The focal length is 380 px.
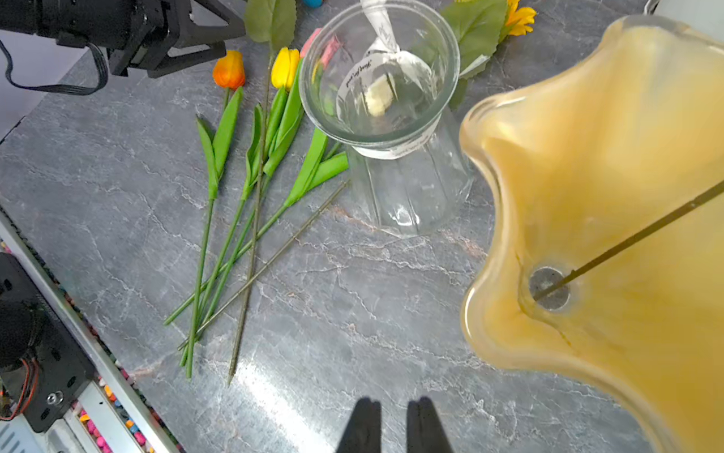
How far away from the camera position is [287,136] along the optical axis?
415mm

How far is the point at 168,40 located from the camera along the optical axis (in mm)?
313

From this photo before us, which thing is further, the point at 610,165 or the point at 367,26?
the point at 367,26

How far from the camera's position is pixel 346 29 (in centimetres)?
22.7

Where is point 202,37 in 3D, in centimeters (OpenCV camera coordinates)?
(-14.0, -15.8, 34.2)

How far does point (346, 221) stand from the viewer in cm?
39.0

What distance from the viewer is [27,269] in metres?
0.474

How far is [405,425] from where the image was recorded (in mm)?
330

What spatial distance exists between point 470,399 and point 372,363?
0.088m

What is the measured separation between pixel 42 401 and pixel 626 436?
21.11 inches

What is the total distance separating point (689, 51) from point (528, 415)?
0.889ft

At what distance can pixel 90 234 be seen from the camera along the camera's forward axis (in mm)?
465

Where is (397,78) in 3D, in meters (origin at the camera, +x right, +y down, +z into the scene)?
(0.022, -0.084, 0.228)

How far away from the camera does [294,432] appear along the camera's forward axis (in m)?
0.352

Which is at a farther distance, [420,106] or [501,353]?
[420,106]

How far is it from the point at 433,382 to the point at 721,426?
0.236 metres

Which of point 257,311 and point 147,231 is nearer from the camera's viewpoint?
point 257,311
